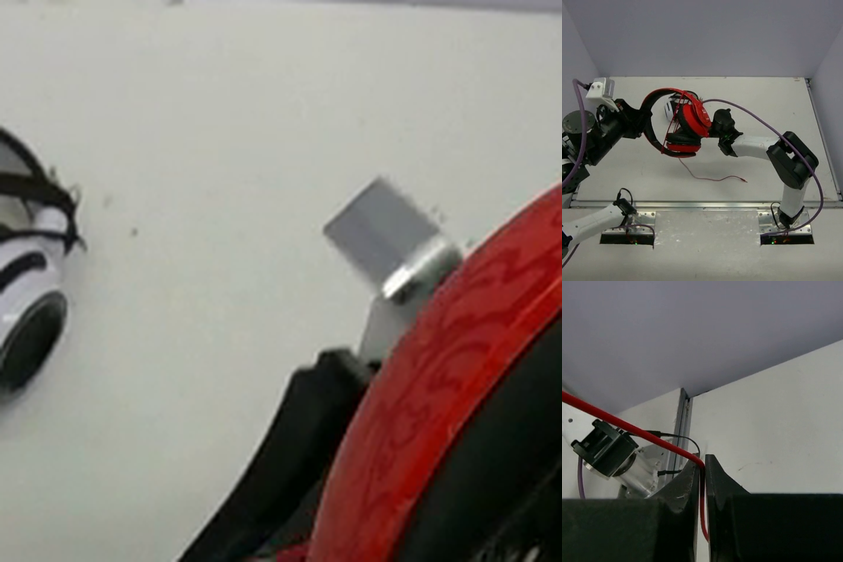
Input: How far back from the lens is the point at (18, 543)? Give it in cm.
Output: 58.7 centimetres
Input: Estimate how far from the lens the point at (118, 540) is. Give it in cm.
Output: 60.5 centimetres
Input: I need to know: is the point at (126, 1) over 100 centimetres from the camera? Answer yes or no.
Output: no
Input: Is the point at (175, 359) nearer than 30 centimetres to the camera or not? Answer yes or no.
Output: no
Input: Range to the point at (202, 213)? Give it in cm.
Output: 75.5 centimetres
Input: At what distance from the camera does the point at (50, 118) appear? Give it in cm.
Output: 75.8 centimetres
